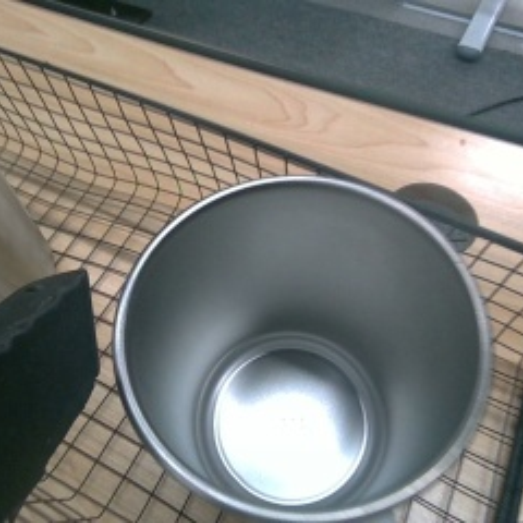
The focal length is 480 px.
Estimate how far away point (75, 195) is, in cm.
26.5
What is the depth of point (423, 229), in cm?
11.8
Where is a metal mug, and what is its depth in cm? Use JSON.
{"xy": [301, 332], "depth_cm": 14.7}
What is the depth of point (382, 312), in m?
0.13
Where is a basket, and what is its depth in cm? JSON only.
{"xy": [110, 160], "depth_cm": 27.7}
